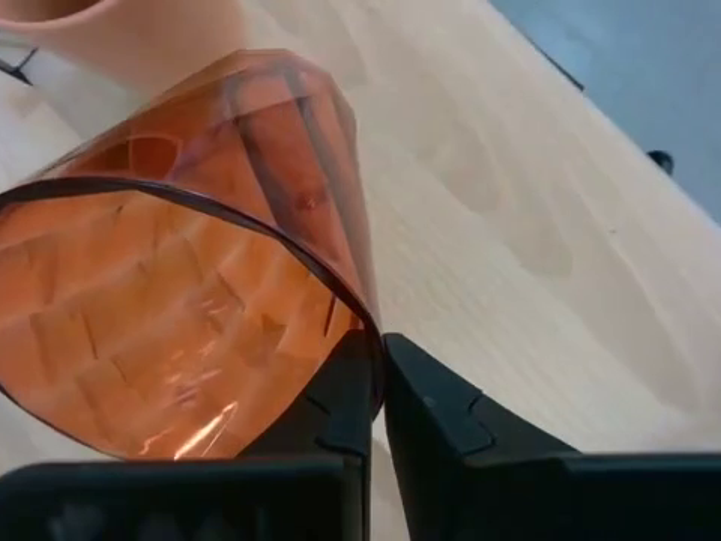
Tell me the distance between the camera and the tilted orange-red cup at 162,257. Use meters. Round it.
0.15
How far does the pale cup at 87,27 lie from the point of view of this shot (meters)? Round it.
0.14
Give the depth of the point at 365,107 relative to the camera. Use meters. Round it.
0.25
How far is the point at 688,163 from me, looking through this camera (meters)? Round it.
1.12
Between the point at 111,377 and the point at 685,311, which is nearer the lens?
point at 111,377
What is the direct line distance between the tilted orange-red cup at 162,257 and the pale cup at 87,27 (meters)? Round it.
0.07
